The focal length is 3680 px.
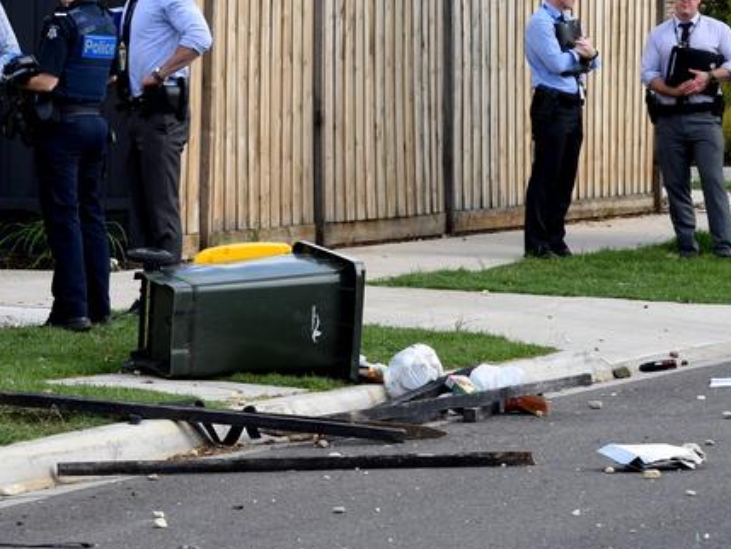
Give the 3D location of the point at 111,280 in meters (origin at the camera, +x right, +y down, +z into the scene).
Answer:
(-1.65, 0.04, 23.83)

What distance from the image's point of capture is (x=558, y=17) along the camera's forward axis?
1033 inches

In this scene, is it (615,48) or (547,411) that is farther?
(615,48)

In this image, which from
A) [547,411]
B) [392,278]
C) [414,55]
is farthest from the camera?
[414,55]

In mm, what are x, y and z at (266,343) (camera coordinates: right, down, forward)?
(-457, 319, 17003)

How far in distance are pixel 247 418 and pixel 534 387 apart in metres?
2.72

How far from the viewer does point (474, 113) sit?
1185 inches

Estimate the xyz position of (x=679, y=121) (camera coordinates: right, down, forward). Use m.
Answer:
(2.28, -1.11, 26.77)

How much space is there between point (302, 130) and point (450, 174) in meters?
2.66

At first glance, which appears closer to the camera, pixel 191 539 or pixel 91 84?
pixel 191 539

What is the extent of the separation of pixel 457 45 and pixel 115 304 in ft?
27.8

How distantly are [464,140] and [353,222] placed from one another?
79.5 inches

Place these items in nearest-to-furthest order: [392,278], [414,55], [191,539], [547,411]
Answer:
[191,539], [547,411], [392,278], [414,55]

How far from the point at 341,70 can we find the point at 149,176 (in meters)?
7.37

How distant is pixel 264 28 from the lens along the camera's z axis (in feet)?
87.1

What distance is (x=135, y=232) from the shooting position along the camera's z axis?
75.9ft

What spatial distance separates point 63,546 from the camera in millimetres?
11820

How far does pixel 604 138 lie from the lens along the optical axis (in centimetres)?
3264

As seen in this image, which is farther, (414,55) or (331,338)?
(414,55)

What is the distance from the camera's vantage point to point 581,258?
26495 millimetres

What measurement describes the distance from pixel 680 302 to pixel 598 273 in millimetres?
2137

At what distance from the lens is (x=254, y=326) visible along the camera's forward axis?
16905 millimetres

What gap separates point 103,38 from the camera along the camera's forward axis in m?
19.2
